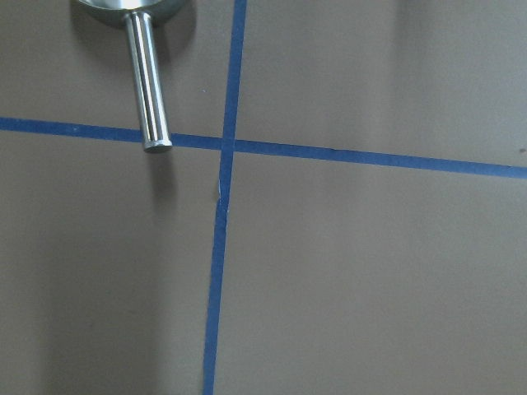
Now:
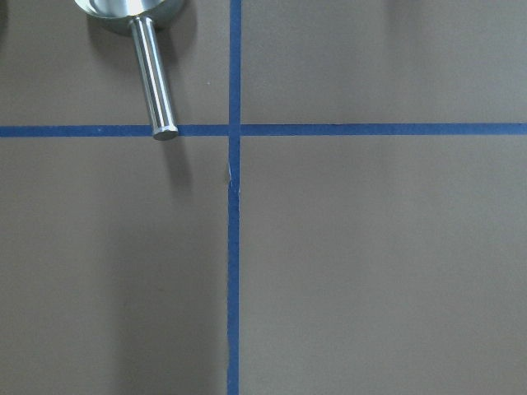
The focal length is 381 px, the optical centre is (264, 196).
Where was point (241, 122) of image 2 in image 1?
[236, 136]
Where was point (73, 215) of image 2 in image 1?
[37, 222]
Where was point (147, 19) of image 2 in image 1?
[145, 15]
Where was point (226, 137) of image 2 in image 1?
[219, 152]
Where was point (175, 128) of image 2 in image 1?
[170, 143]
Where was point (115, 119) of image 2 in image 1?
[95, 119]
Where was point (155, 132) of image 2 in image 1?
[147, 145]
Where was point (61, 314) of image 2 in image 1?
[15, 333]
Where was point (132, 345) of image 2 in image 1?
[96, 370]
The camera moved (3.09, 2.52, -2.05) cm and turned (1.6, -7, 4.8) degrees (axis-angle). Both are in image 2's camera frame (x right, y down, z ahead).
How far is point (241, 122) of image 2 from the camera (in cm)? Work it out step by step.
Match in image 1: (236, 136)
Lens distortion: small
Corrected for the turn = (236, 136) rotated by (-1.6, 7, -4.8) degrees = (278, 148)
Shift in x = 278 − 241 = 37 px
Pixels from centre = 278 − 264 = 14 px
Depth = (focal length × move right − pixels from centre × move ahead) ÷ shift = (381 × 3.09 − 14 × (-2.05)) ÷ 37 = (1177.29 − (-28.7)) ÷ 37 = 1205.99 ÷ 37 = 32.6 cm
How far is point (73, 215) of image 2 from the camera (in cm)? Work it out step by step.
Match in image 1: (37, 222)
Lens distortion: small
Corrected for the turn = (37, 222) rotated by (-1.6, 7, -4.8) degrees = (99, 247)
Shift in y = 247 − 215 = 32 px
Pixels from centre = 247 − 196 = 51 px
Depth = (focal length × move down − pixels from centre × move ahead) ÷ shift = (381 × 2.52 − 51 × (-2.05)) ÷ 32 = (960.12 − (-104.55)) ÷ 32 = 1064.67 ÷ 32 = 33.3 cm
